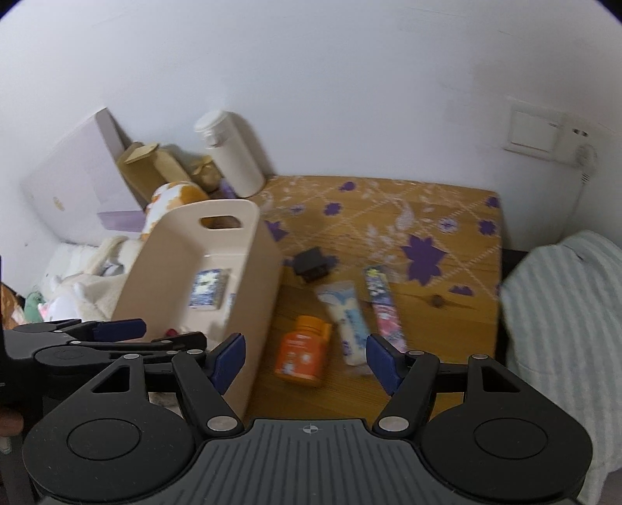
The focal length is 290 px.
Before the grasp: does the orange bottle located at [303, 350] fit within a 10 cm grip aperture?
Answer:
yes
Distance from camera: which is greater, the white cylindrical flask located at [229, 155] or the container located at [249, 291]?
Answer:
It would be the white cylindrical flask.
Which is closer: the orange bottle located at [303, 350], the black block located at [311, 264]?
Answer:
The orange bottle, I think.
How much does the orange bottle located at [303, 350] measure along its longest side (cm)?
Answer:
Maybe 8.1 cm.
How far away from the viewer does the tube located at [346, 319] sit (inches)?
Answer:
That's 13.2 in.
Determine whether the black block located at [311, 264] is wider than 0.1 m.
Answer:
no
